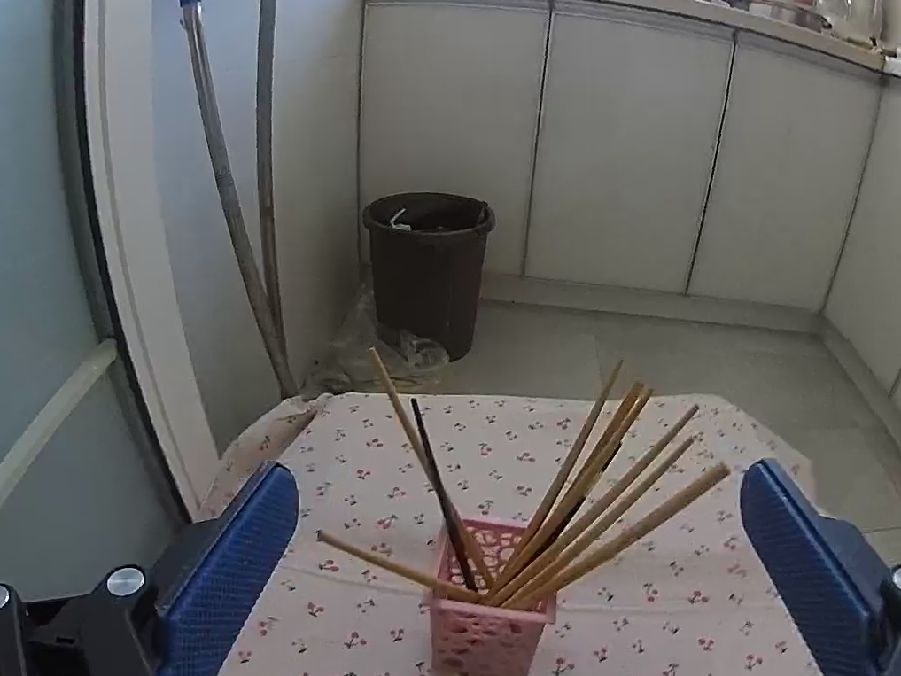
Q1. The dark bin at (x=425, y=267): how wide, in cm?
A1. about 21.7 centimetres

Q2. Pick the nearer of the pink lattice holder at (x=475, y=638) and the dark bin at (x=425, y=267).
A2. the pink lattice holder

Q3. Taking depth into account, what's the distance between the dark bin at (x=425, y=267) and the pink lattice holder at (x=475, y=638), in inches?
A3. about 29.9 inches

